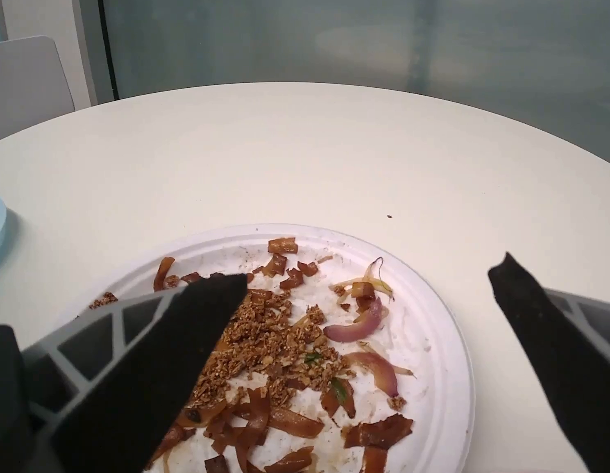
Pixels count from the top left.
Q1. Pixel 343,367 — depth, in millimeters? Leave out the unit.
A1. 252

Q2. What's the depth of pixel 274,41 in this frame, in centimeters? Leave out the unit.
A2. 87.5

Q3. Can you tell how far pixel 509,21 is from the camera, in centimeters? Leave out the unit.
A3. 61.2

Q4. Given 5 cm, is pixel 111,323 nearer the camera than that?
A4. No

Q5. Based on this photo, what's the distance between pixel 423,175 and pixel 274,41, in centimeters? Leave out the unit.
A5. 60.9

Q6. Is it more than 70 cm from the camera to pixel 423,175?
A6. No

